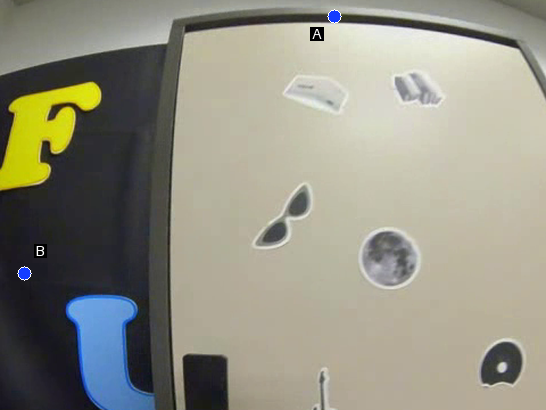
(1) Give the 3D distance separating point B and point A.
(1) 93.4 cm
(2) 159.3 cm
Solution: (1) 93.4 cm
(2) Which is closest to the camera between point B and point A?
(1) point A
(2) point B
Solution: (1) point A
